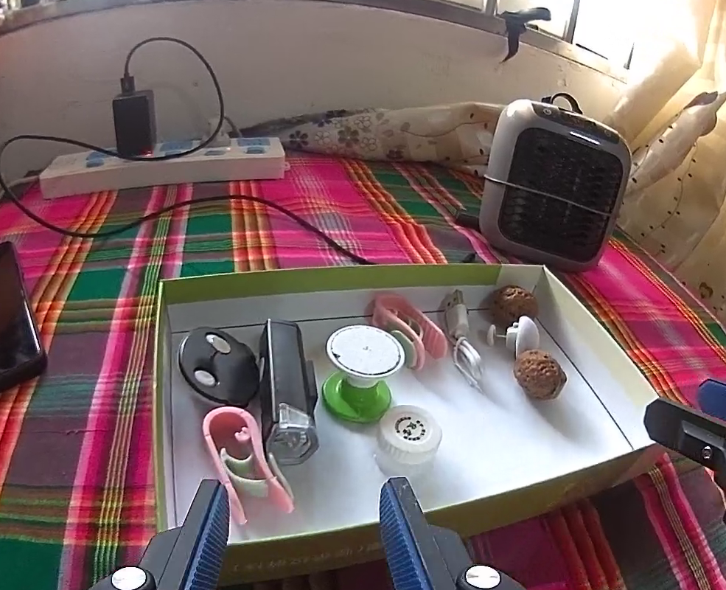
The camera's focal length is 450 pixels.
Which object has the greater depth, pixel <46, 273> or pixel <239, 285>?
pixel <46, 273>
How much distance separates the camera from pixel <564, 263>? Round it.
Roughly 14 inches.
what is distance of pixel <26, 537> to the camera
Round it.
I'd estimate 5 inches.
